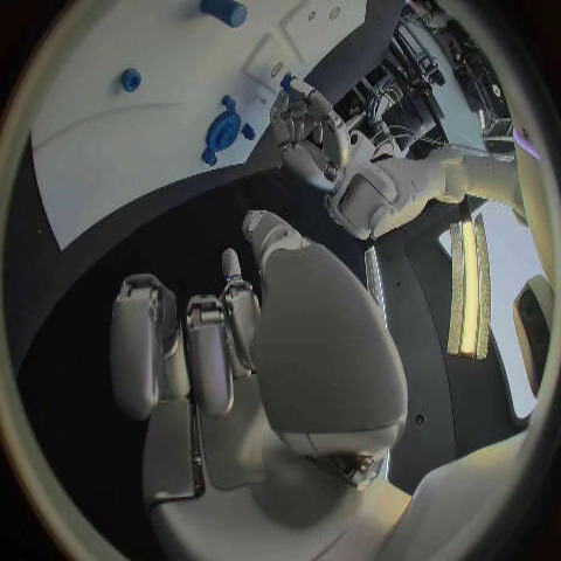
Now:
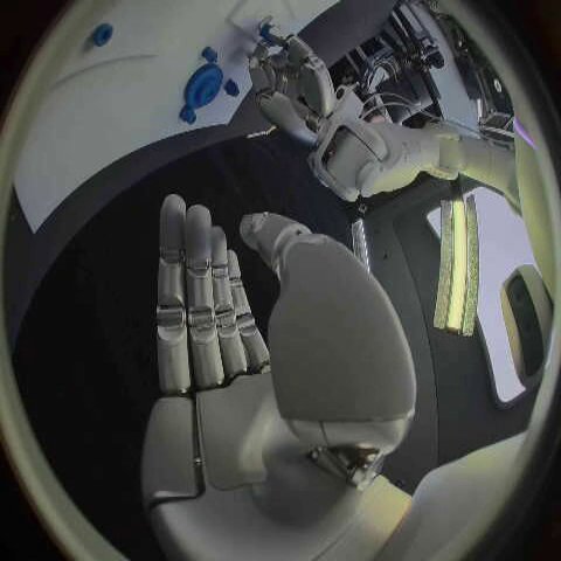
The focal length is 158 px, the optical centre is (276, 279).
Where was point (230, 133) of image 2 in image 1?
[247, 171]
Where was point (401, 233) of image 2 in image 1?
[413, 257]
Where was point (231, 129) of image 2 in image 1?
[249, 167]
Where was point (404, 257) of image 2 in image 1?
[418, 282]
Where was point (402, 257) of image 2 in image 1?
[415, 282]
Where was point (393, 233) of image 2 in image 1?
[405, 258]
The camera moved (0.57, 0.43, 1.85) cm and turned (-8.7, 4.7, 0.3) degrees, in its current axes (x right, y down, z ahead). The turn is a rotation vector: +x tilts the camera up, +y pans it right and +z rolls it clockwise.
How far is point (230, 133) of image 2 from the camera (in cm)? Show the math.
Match in image 1: (247, 171)
Lens distortion: too large to triangulate
Depth ≈ 37.6 cm
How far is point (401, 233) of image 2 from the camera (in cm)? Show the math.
Match in image 1: (413, 257)
Lens distortion: too large to triangulate
Depth ≈ 169.6 cm
